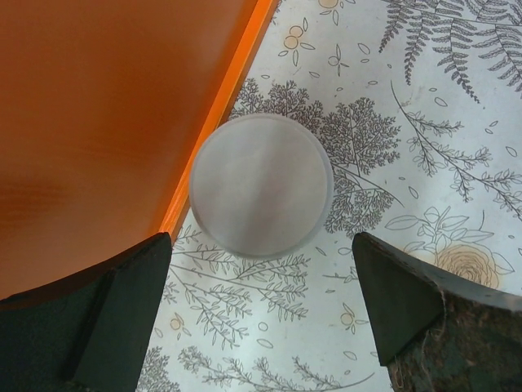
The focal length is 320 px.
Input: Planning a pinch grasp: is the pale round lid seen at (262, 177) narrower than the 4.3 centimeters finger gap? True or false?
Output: False
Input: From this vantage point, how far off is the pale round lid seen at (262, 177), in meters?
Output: Around 0.140 meters
